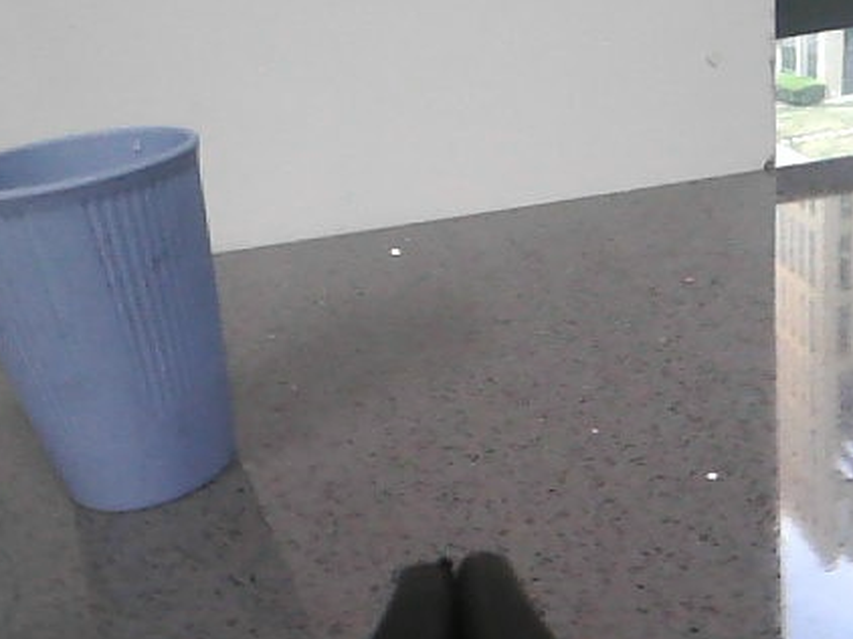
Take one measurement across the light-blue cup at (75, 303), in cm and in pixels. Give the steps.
Actual span ≈ 12.7 cm
Endpoints: (51, 139), (107, 511)
Apparent span = √((107 − 51)² + (511 − 139)²) = 376 px
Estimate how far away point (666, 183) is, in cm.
57.9
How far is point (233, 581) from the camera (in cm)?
27.7
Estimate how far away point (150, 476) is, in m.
0.315
